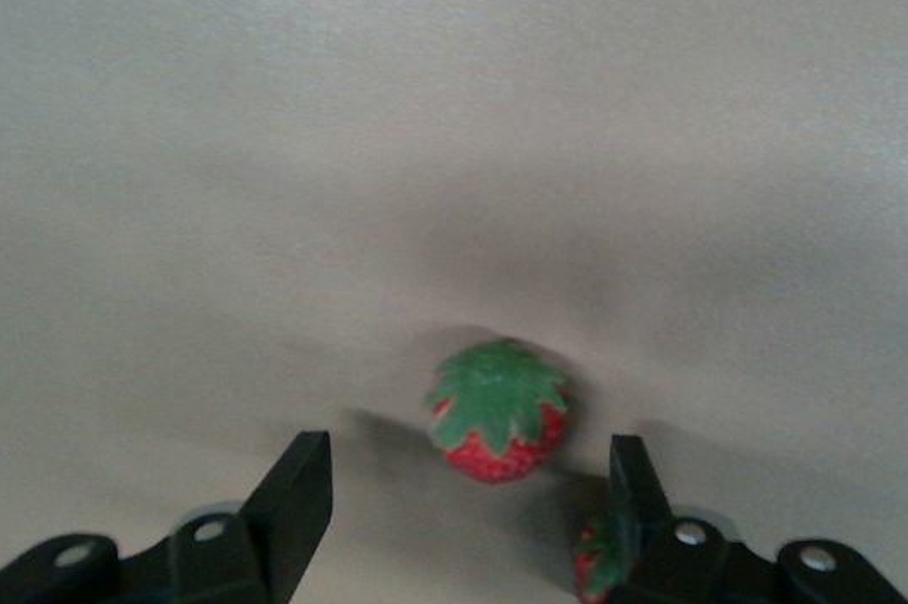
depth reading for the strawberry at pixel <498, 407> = 0.140 m
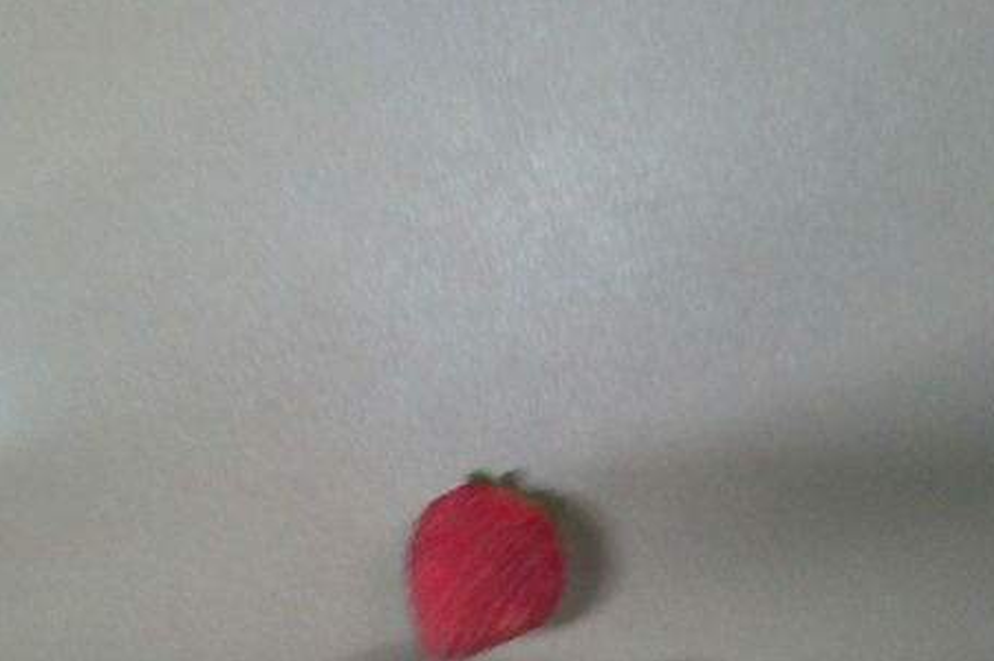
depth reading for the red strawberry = 0.171 m
